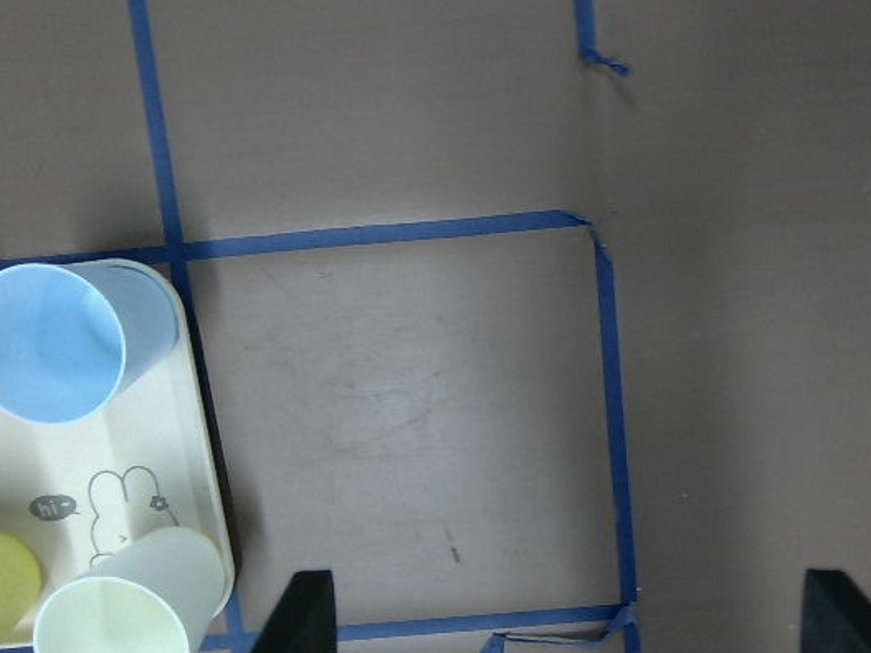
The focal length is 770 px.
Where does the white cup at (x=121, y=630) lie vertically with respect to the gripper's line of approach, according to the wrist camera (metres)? 0.154 m down
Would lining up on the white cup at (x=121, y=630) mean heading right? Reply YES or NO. NO
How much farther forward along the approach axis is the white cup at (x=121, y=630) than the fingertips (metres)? 0.256 m
